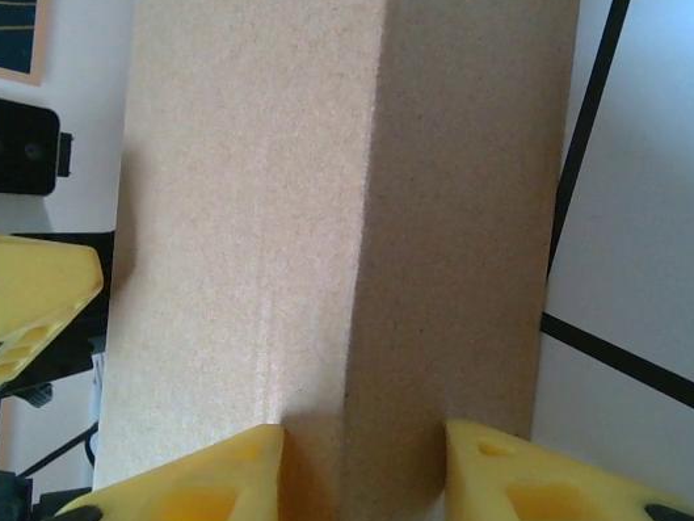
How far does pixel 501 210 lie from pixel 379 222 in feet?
0.104

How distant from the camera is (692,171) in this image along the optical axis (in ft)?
0.273

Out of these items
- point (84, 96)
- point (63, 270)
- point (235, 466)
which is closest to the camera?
point (235, 466)

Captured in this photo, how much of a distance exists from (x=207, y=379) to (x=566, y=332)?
0.080m

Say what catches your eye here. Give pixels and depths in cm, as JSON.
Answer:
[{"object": "box", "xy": [333, 202], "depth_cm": 8.4}]

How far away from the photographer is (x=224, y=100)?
12.1cm

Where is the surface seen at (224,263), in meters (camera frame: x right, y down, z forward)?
(-0.028, 0.001, 0.118)

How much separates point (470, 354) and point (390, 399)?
0.067ft

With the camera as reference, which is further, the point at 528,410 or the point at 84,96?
the point at 84,96

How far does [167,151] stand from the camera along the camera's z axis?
0.492 feet

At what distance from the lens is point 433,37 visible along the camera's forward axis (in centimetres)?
8.3

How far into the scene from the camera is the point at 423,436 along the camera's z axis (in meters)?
0.090

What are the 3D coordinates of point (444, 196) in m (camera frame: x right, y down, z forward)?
(0.017, -0.011, 0.088)

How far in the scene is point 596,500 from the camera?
6.4cm

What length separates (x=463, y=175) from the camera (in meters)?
0.091

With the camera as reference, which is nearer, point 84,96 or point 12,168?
point 12,168

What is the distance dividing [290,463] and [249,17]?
3.61 inches

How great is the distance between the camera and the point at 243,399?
0.106 metres
